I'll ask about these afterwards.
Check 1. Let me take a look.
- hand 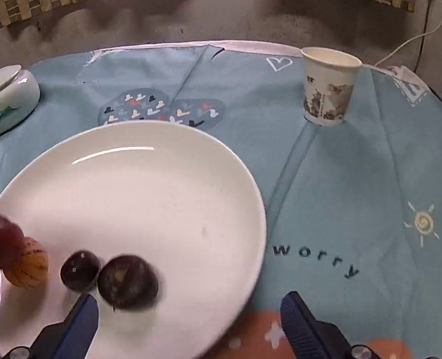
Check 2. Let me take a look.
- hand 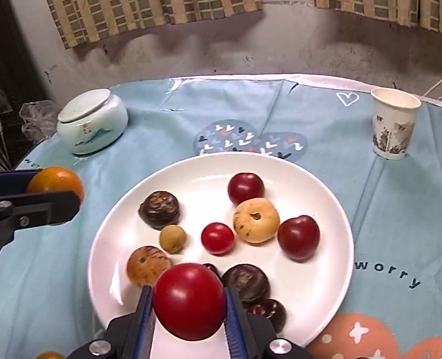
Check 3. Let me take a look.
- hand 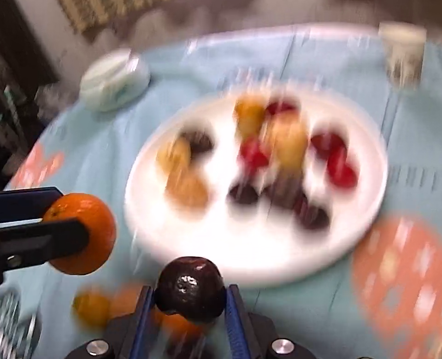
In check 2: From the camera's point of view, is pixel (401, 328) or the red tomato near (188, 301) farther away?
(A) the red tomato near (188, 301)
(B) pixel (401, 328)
(B)
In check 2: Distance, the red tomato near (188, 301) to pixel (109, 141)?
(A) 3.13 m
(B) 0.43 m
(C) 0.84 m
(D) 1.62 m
(B)
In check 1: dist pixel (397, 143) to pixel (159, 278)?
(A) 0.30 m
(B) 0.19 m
(A)
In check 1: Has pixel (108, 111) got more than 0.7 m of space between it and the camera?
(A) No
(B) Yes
(A)
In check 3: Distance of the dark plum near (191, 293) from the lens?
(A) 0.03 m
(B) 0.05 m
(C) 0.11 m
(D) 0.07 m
(C)
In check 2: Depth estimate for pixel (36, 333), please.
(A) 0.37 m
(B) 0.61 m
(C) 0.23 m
(C)
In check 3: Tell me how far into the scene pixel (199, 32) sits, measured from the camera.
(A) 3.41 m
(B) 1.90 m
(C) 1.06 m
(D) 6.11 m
(C)
